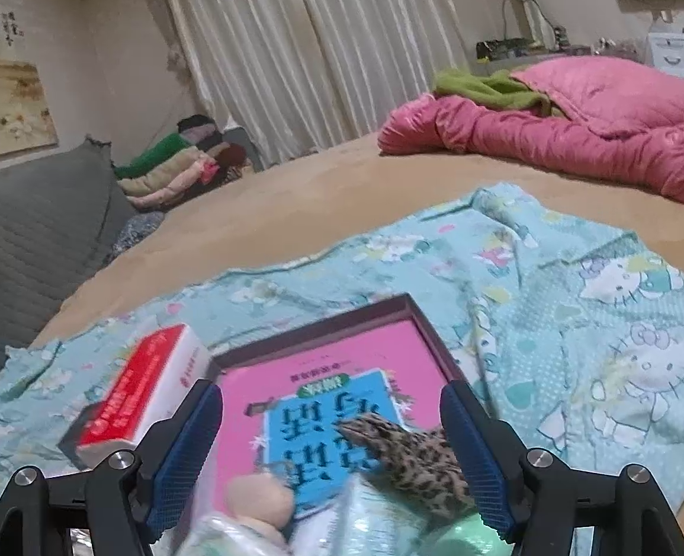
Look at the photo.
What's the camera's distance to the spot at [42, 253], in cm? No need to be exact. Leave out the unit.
96
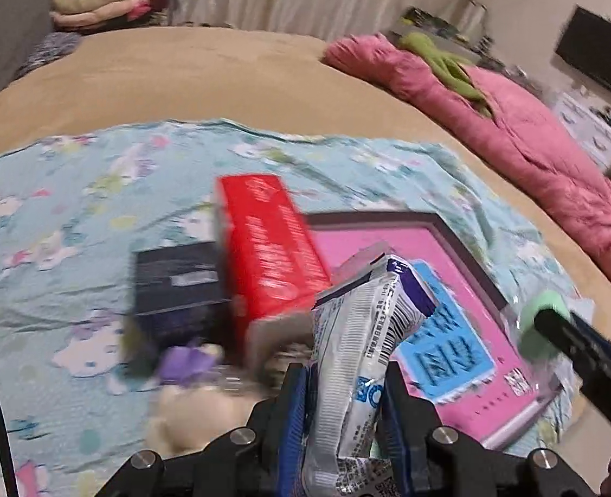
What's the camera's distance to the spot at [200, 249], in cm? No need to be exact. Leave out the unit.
27
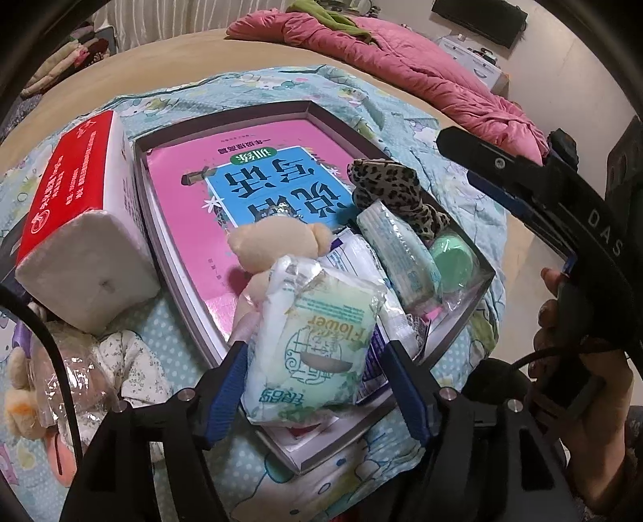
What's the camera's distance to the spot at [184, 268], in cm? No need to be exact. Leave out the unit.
15
